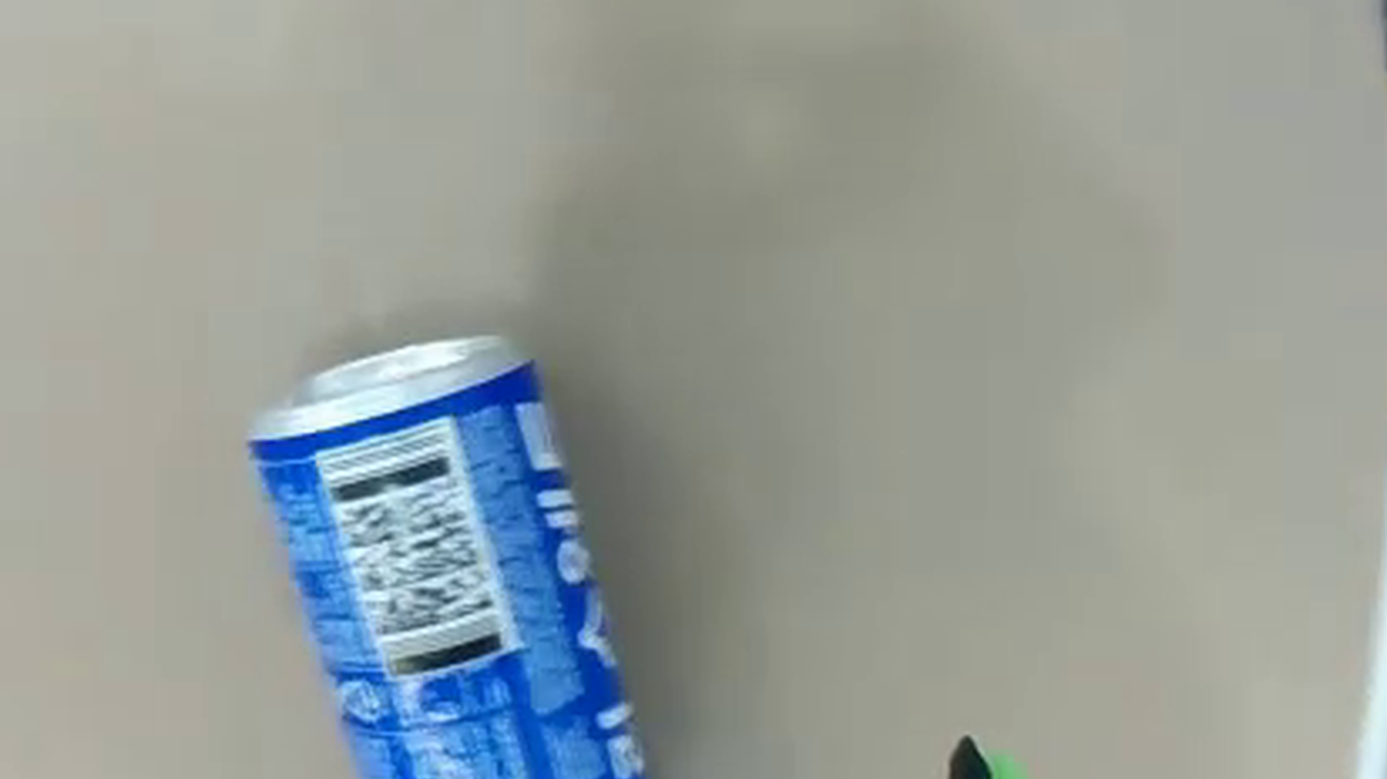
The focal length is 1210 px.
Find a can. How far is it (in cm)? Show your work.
Position in the image: (468, 673)
Edge pixels: (349, 749), (617, 660)
Apparent size = √((617 - 349)² + (749 - 660)²) = 282 px
Physical size ≈ 5.1 cm
Distance from the camera = focal length × physical size / apparent size = 1210 × 5.1 / 282 = 21.9 cm
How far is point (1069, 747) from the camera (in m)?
0.25
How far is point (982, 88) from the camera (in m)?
0.22
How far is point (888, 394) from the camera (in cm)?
23.5
